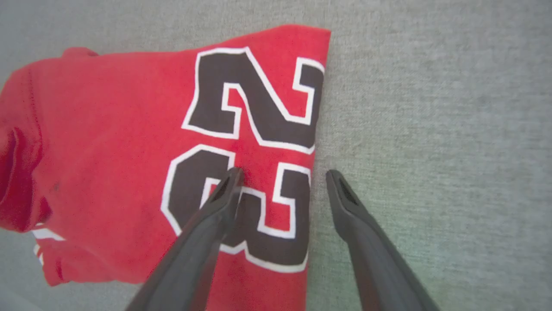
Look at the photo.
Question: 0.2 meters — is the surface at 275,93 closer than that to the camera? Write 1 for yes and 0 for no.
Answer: 1

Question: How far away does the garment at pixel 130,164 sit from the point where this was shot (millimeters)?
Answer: 116 millimeters

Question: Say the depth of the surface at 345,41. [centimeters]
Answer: 11.3 centimeters

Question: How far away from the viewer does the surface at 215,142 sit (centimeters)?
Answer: 10.9 centimeters

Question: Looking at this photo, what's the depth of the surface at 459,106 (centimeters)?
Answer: 9.3 centimeters

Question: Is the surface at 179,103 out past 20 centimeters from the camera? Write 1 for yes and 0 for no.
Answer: 0

